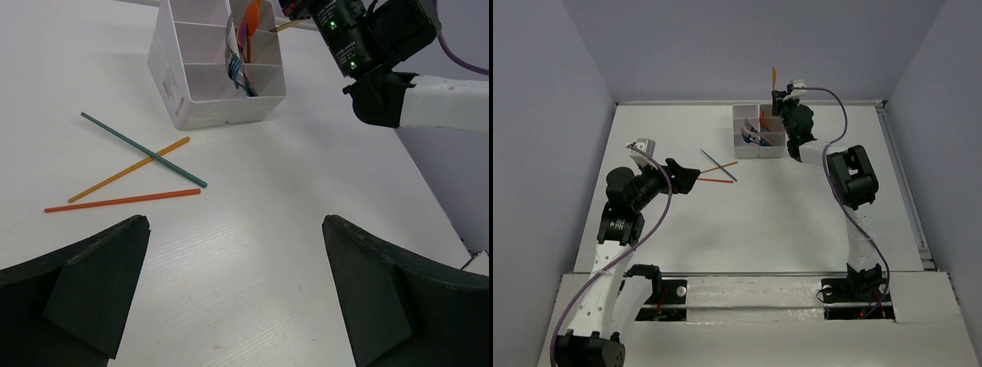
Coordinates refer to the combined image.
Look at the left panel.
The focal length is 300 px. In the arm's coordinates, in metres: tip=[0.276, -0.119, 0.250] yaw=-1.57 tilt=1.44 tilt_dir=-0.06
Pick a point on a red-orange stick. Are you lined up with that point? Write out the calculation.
Red-orange stick: at (122, 200)
Going straight down, the gripper lands at: (145, 301)
Gap right in the picture: about -0.047 m
Gap up in the picture: about 0.113 m
Picture right, in the arm's axes = (cos(yaw), sin(yaw)) = (cos(-1.57), sin(-1.57)) = (0.001, -1.000)
Picture up, in the arm's axes = (-sin(yaw), cos(yaw)) = (1.000, 0.001)
Move = gap right * picture right + gap up * picture up = -0.047 * (0.001, -1.000) + 0.113 * (1.000, 0.001) = (0.113, 0.047) m
New position = tip + move = (0.276, -0.119) + (0.113, 0.047) = (0.389, -0.072) m
Length of the move = sqrt(0.113^2 + 0.047^2) = 0.122 m
Lined up (within 0.02 m)? 0.122 >= 0.02, so no
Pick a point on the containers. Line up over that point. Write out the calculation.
Containers: at (183, 99)
Going straight down, the gripper lands at: (145, 301)
Gap right in the picture: about -0.003 m
Gap up in the picture: about 0.249 m
Picture right, in the arm's axes = (cos(yaw), sin(yaw)) = (cos(-1.57), sin(-1.57)) = (0.001, -1.000)
Picture up, in the arm's axes = (-sin(yaw), cos(yaw)) = (1.000, 0.001)
Move = gap right * picture right + gap up * picture up = -0.003 * (0.001, -1.000) + 0.249 * (1.000, 0.001) = (0.249, 0.003) m
New position = tip + move = (0.276, -0.119) + (0.249, 0.003) = (0.525, -0.116) m
Length of the move = sqrt(0.249^2 + 0.003^2) = 0.249 m
Lined up before the move (within 0.02 m)? 0.249 >= 0.02, so no
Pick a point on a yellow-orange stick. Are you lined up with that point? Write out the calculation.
Yellow-orange stick: at (115, 177)
Going straight down, the gripper lands at: (145, 301)
Gap right in the picture: about -0.063 m
Gap up in the picture: about 0.143 m
Picture right, in the arm's axes = (cos(yaw), sin(yaw)) = (cos(-1.57), sin(-1.57)) = (0.001, -1.000)
Picture up, in the arm's axes = (-sin(yaw), cos(yaw)) = (1.000, 0.001)
Move = gap right * picture right + gap up * picture up = -0.063 * (0.001, -1.000) + 0.143 * (1.000, 0.001) = (0.143, 0.063) m
New position = tip + move = (0.276, -0.119) + (0.143, 0.063) = (0.419, -0.056) m
Length of the move = sqrt(0.143^2 + 0.063^2) = 0.156 m
Lined up (within 0.02 m)? 0.156 >= 0.02, so no
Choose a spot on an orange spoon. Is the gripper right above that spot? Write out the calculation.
Orange spoon: at (251, 19)
Going straight down, the gripper lands at: (145, 301)
Gap right in the picture: about 0.054 m
Gap up in the picture: about 0.347 m
Picture right, in the arm's axes = (cos(yaw), sin(yaw)) = (cos(-1.57), sin(-1.57)) = (0.001, -1.000)
Picture up, in the arm's axes = (-sin(yaw), cos(yaw)) = (1.000, 0.001)
Move = gap right * picture right + gap up * picture up = 0.054 * (0.001, -1.000) + 0.347 * (1.000, 0.001) = (0.347, -0.054) m
New position = tip + move = (0.276, -0.119) + (0.347, -0.054) = (0.623, -0.173) m
Length of the move = sqrt(0.347^2 + (-0.054)^2) = 0.351 m
Lined up (within 0.02 m)? 0.351 >= 0.02, so no
